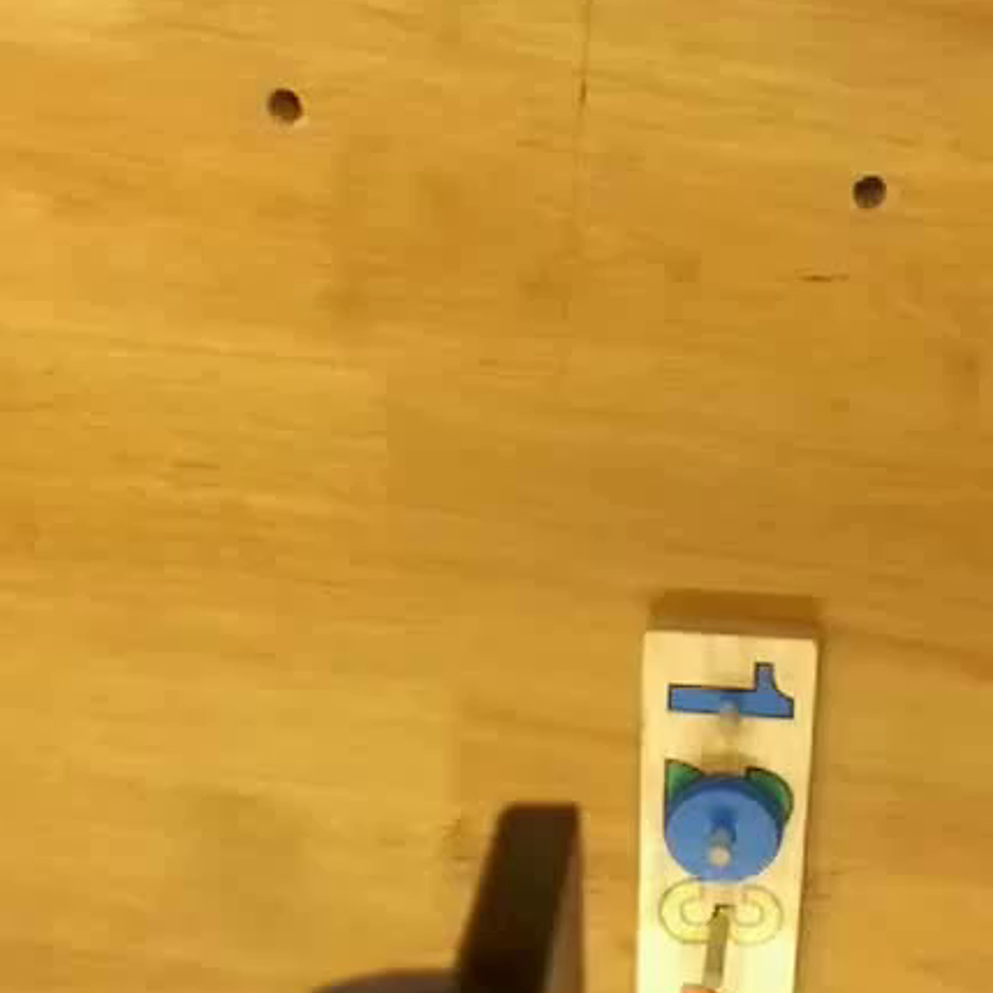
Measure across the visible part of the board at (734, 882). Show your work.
Actual size ≈ 5.4 cm
Edges: (639, 877), (804, 887)
Apparent size = √((804 - 639)² + (887 - 877)²) = 165 px
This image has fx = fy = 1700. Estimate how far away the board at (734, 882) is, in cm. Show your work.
Distance = focal length × actual size / apparent size = 1700 × 5.4 / 165 = 55.6 cm
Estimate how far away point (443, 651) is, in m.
0.535
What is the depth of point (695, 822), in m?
0.544
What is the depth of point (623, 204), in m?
0.466
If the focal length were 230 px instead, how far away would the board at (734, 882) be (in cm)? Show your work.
Distance = focal length × actual size / apparent size = 230 × 5.4 / 165 = 7.5 cm
